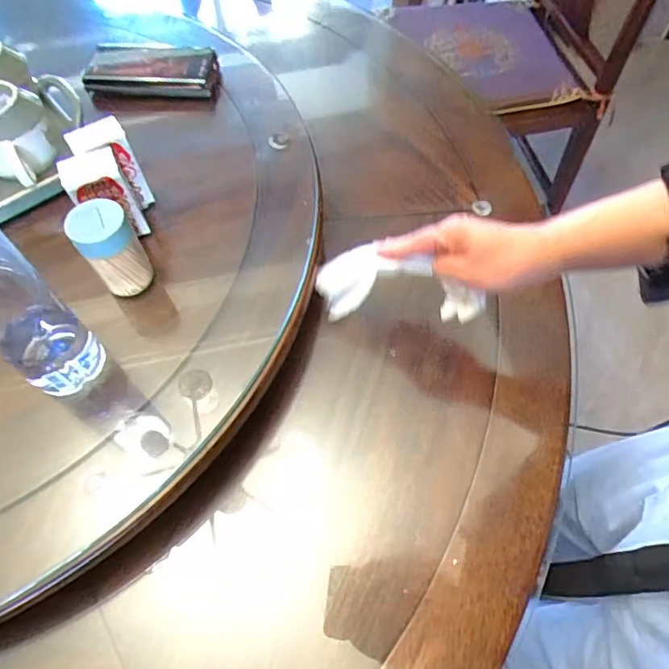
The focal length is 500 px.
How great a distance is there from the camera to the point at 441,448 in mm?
499

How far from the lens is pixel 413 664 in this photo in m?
0.402

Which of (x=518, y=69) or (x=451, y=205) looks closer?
(x=451, y=205)

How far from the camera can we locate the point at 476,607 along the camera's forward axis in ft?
1.398

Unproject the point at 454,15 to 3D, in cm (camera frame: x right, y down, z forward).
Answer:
(30.2, -80.5, 127.2)

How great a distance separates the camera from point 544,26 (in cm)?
133.2

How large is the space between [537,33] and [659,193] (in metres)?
1.211

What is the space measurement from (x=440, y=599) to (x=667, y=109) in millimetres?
1875

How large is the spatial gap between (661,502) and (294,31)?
1008 mm

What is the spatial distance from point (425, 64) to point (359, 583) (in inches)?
32.32

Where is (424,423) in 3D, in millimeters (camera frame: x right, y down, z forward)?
(91, 91, 513)

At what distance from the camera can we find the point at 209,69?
64.2 cm

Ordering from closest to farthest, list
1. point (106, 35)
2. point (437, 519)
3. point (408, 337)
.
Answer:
point (437, 519), point (408, 337), point (106, 35)

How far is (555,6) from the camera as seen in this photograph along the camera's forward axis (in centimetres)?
129.6

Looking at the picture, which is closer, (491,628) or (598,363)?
(491,628)

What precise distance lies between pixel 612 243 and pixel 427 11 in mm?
1177

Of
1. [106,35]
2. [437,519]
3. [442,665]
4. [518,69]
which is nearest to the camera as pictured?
[442,665]

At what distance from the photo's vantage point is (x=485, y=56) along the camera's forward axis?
1251 millimetres

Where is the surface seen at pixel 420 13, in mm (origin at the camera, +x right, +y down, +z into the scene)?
(217, -812, 1274)

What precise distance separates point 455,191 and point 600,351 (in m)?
0.933

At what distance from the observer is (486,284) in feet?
1.425

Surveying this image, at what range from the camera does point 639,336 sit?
4.345 ft
